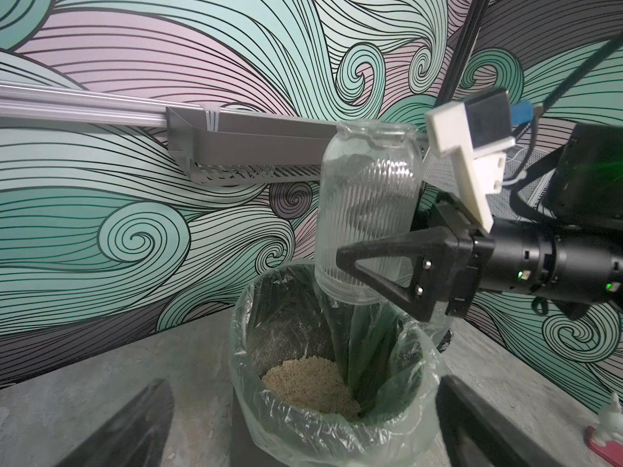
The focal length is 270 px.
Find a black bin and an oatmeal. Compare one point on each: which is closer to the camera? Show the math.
Black bin: pixel (339, 436), depth: about 19.4 cm
Oatmeal: pixel (307, 383), depth: about 41.5 cm
Compare the depths: 19.4 < 41.5
Answer: black bin
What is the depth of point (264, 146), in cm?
33.1
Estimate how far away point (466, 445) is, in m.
0.079
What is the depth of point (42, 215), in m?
0.362
